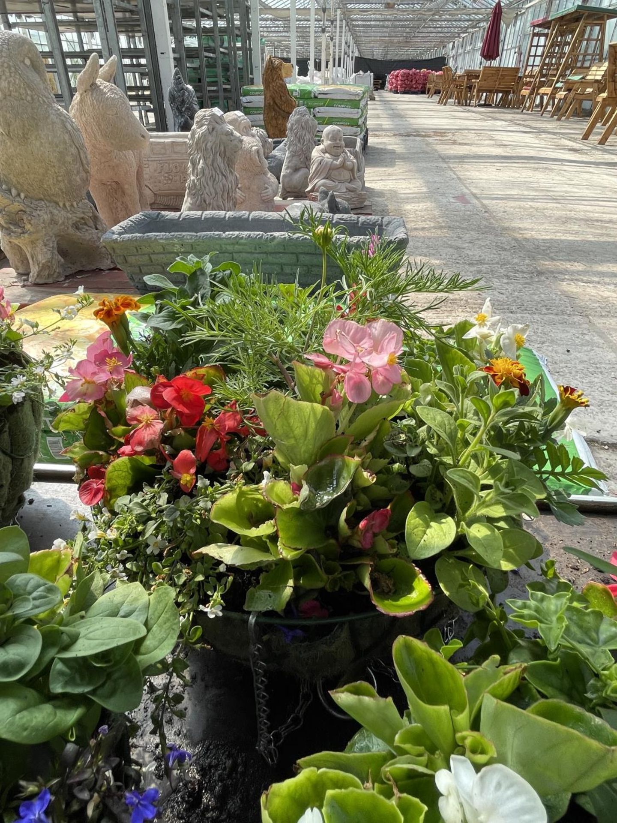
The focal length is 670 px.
Which sits further from the lens, the coco liner basket at pixel (x=317, y=638) or the green begonia leaf at pixel (x=432, y=691)?
=> The coco liner basket.
